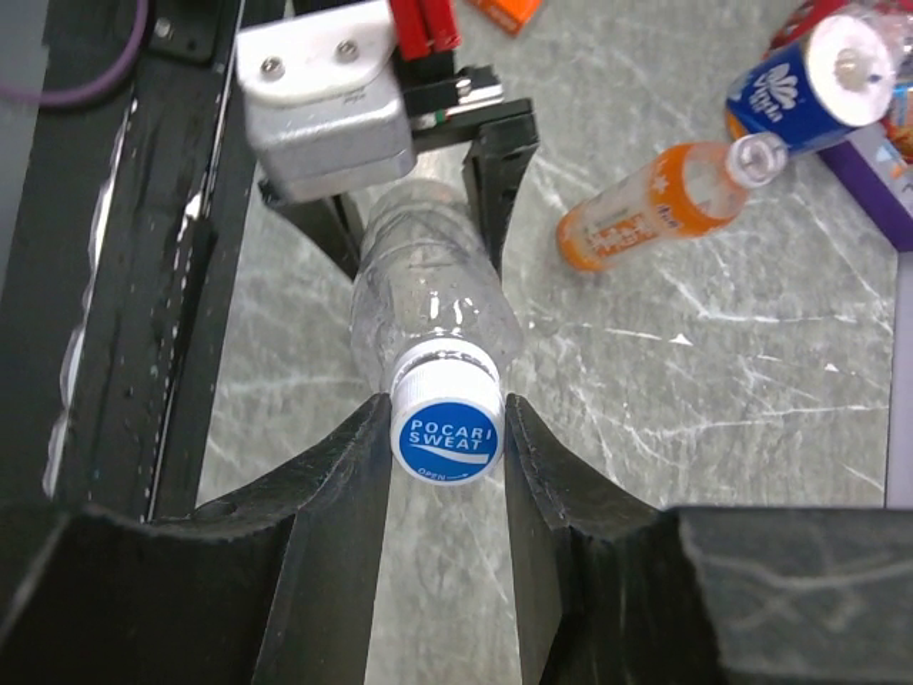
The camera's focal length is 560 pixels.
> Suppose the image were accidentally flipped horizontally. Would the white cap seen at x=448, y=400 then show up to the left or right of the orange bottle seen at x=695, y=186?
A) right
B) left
A
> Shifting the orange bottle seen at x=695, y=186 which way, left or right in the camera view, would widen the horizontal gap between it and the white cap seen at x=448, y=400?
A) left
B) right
B
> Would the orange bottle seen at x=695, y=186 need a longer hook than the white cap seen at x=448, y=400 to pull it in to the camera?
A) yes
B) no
A
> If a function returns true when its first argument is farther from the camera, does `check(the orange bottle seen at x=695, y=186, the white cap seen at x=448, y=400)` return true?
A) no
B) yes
B
